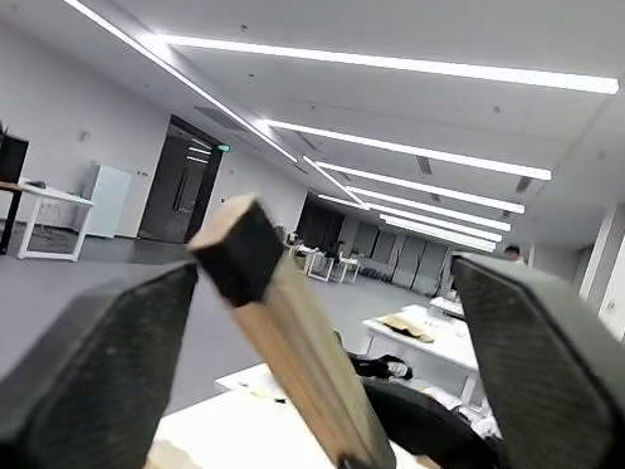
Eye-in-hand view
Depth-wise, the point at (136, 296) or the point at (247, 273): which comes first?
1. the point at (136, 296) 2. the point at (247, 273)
1
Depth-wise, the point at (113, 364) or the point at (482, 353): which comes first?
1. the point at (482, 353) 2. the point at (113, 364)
2
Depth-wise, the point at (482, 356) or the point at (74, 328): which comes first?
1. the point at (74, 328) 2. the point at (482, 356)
1
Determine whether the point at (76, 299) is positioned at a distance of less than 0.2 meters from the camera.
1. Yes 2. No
1
